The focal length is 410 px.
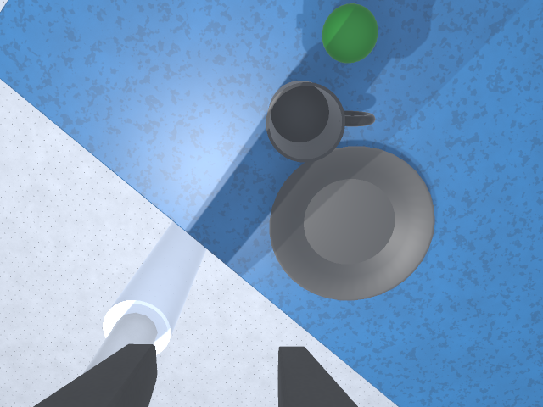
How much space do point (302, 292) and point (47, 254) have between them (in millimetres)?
1089

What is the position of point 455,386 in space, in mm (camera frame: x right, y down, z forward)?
(261, 260, 588)

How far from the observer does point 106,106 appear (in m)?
0.48

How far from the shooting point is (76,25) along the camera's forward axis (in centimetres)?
45.3

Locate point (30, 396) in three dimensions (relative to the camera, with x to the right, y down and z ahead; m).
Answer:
(-0.870, 0.698, 1.494)

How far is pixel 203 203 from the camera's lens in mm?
511

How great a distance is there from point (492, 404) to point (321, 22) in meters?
0.57

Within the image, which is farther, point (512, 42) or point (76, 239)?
point (76, 239)

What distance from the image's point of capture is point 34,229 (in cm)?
129.9

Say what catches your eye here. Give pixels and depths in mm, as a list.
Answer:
- plate [352, 223]: 512 mm
- ball [349, 33]: 398 mm
- mug [309, 121]: 476 mm

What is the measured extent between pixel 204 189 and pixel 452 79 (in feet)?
1.03

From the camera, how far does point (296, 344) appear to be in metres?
1.41

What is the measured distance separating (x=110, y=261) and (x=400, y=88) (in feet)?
3.71

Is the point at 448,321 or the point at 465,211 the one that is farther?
the point at 448,321

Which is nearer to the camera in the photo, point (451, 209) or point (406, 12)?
point (406, 12)

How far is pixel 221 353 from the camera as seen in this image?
1.43 m

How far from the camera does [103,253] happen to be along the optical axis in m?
1.32

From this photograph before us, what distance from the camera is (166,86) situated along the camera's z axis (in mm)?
470
